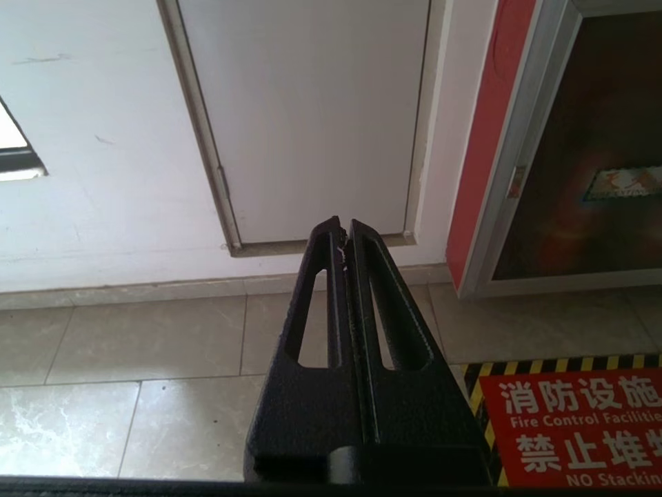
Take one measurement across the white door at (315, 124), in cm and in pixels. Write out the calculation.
True size ≈ 53.2 cm
Edges: (199, 124), (415, 124)
Size in pixels = 415 - 199 = 216 px
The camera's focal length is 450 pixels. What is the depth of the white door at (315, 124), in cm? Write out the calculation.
Distance = focal length * true size / size in pixels = 450 * 53.2 / 216 = 110.8 cm
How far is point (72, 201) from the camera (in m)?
1.236
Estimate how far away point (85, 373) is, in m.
1.377
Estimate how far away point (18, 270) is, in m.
1.448
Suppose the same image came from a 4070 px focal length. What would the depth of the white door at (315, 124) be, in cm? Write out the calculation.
Distance = focal length * true size / size in pixels = 4070 * 53.2 / 216 = 1002.4 cm
